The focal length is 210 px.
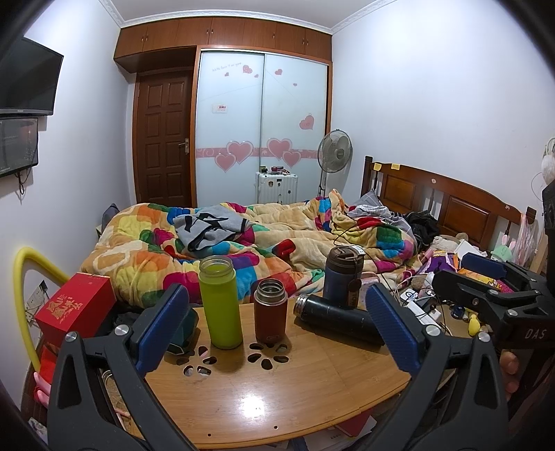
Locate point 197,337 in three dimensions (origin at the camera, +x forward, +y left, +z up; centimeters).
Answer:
(37.6, 16.6, -23.4)

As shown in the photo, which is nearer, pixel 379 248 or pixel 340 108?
pixel 379 248

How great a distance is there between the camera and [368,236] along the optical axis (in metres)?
0.934

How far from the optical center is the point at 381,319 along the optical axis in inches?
3.51

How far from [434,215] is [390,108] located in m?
0.940

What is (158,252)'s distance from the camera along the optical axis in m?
0.687

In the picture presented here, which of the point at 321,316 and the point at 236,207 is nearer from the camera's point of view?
the point at 321,316

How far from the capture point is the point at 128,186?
7.953ft

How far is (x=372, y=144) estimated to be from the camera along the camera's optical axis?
1704 millimetres

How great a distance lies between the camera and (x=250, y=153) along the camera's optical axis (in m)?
2.247

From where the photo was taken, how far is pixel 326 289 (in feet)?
1.498

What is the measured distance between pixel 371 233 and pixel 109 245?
1223 millimetres

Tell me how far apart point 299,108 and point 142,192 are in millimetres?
2348

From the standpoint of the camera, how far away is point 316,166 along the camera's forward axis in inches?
97.86

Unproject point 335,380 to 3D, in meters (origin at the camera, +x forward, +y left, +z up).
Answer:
(0.291, -0.101, -0.275)

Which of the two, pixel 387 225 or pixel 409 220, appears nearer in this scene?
pixel 387 225

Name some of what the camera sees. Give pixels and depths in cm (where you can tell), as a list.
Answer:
- red box (75, 309)
- black flask (337, 318): 39.0 cm
- green cup (221, 301): 31.8 cm
- dark blue lidded tumbler (343, 275): 41.8 cm
- small wooden table (278, 398): 26.0 cm
- colourful quilt (243, 243)

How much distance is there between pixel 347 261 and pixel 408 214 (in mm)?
930
